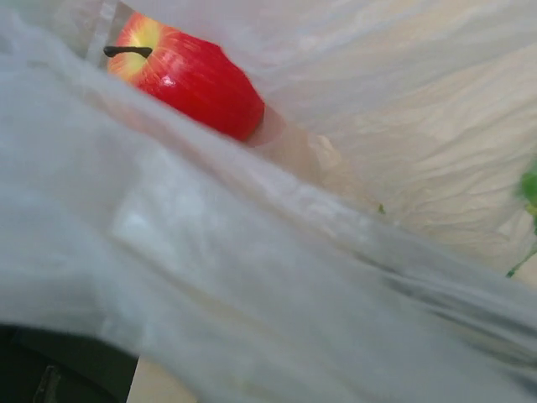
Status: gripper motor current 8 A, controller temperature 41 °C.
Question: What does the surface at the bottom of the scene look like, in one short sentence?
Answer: It is a plain, pale beige surface, partly covered by see-through whitish plastic.

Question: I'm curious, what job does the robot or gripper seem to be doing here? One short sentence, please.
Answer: It seems to be putting items into a plastic bag or taking them out.

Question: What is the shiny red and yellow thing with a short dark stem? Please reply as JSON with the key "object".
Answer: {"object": "apple"}

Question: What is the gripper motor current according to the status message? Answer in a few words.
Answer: It is 8 A.

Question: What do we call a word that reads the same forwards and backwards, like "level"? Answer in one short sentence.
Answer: A word like that is called a palindrome.

